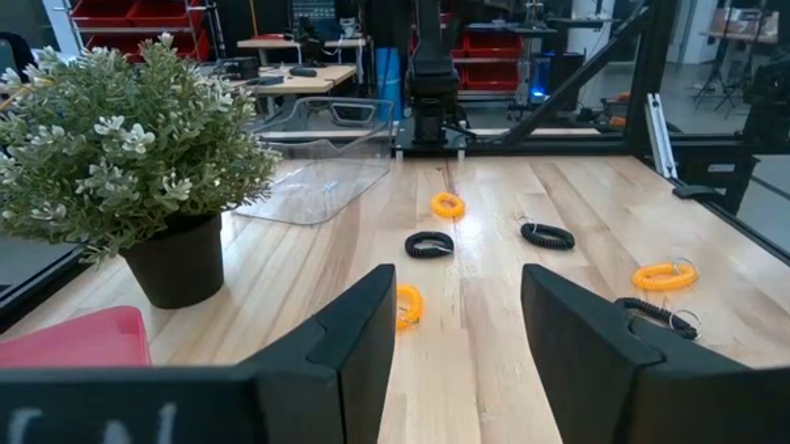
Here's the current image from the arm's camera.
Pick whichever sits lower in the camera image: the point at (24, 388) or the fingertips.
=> the point at (24, 388)
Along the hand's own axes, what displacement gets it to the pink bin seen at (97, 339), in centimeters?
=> 22.3 cm left, then 11.6 cm down, then 13.1 cm forward
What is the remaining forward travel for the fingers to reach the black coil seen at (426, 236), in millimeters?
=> 353 mm
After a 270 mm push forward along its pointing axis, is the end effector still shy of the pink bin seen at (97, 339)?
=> nope
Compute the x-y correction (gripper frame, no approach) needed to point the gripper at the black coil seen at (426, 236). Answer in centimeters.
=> 0.7 cm left, then 13.7 cm down
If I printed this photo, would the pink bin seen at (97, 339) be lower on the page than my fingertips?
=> yep
